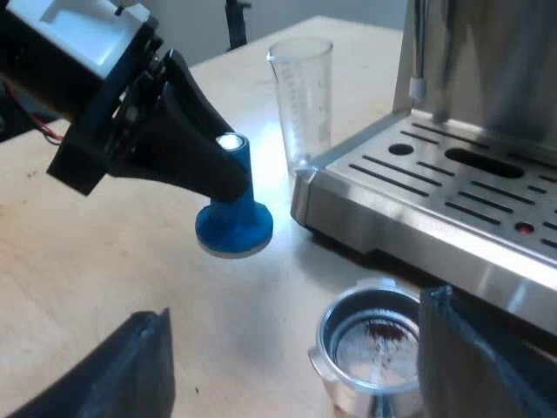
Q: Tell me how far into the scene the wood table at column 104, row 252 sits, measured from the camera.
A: 42.2 cm
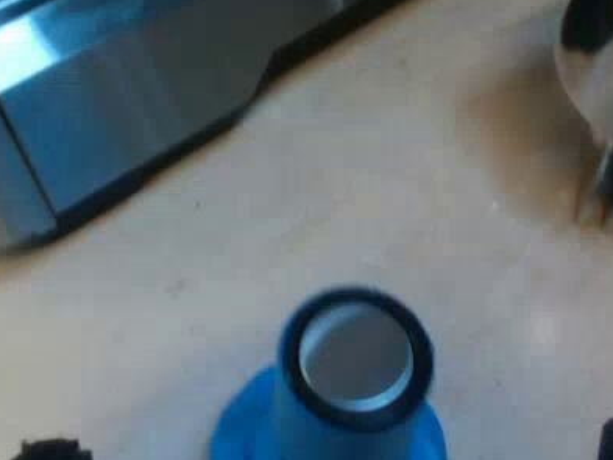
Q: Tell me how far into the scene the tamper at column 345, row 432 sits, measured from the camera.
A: 14.0 cm
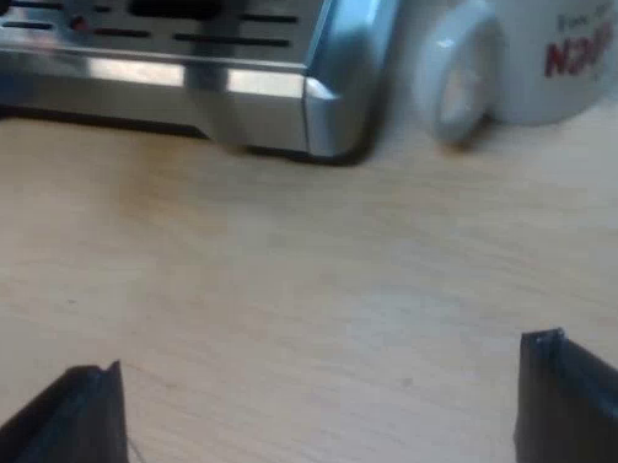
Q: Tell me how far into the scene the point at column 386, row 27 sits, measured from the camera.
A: 40.6 cm
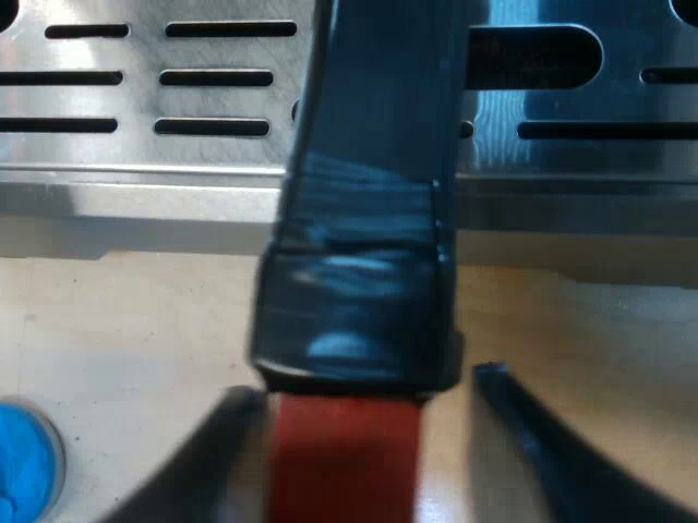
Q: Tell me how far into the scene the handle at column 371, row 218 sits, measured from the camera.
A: 9.4 cm
